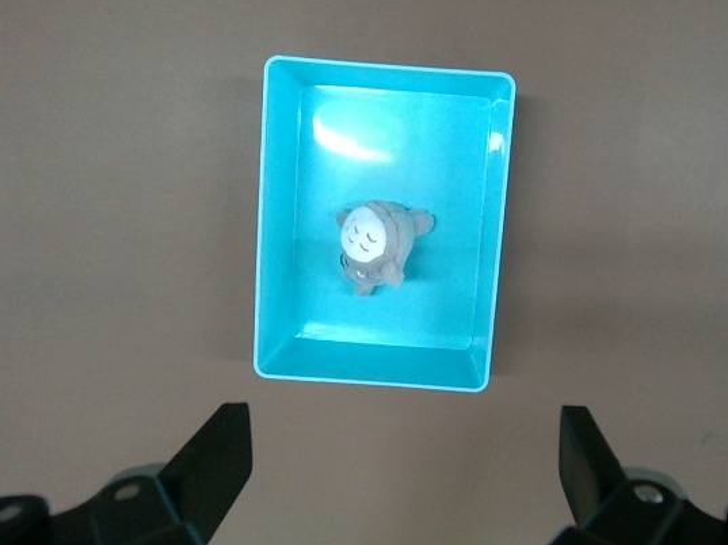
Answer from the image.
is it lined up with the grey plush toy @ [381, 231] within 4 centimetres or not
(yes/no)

no

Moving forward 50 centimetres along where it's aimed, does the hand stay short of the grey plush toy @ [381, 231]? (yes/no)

no

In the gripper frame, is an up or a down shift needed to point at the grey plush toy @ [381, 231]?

up

